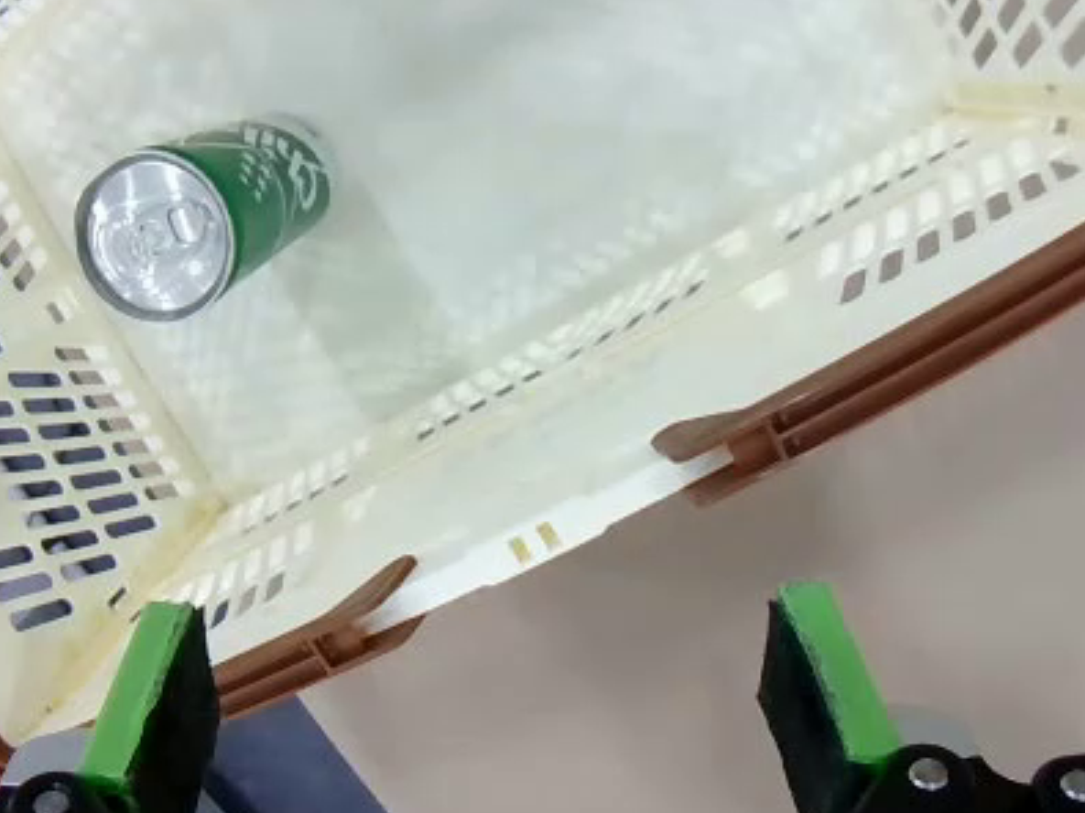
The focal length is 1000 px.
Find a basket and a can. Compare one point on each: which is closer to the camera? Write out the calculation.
Basket: pixel (751, 28), depth: about 36.5 cm
Can: pixel (177, 221), depth: about 27.6 cm
Depths: 27.6 < 36.5
Closer: can
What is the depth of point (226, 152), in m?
0.293
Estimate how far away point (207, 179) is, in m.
0.271
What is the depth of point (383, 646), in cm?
22.9
